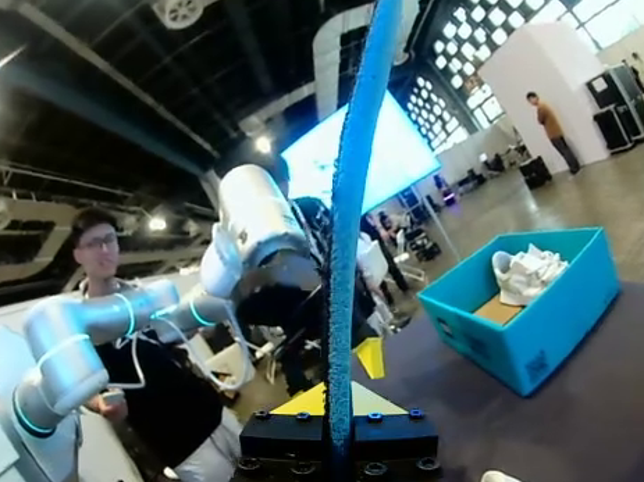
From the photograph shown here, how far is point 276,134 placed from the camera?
641.2cm

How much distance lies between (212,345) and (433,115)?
7.436m

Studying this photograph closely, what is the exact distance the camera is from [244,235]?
372mm

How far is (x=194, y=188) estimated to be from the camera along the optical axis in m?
6.504

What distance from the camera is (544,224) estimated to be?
2854 mm

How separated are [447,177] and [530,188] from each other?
2369 millimetres

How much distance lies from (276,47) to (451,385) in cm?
586.4

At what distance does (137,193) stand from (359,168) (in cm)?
682.7

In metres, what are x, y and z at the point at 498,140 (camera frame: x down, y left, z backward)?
(-2.496, -4.065, -5.722)

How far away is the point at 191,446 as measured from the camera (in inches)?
30.36

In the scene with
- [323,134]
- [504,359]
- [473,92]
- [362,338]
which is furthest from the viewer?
[473,92]

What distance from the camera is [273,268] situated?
0.993 feet

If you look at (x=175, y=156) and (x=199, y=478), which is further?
(x=175, y=156)

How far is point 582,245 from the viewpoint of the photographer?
395mm

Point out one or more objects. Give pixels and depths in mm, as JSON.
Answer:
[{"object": "insole", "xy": [348, 282], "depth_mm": 73}]

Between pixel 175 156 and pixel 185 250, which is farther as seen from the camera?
pixel 185 250

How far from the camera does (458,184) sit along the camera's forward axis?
655.0 centimetres

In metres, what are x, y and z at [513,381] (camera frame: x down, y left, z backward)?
(0.210, -0.297, -0.344)
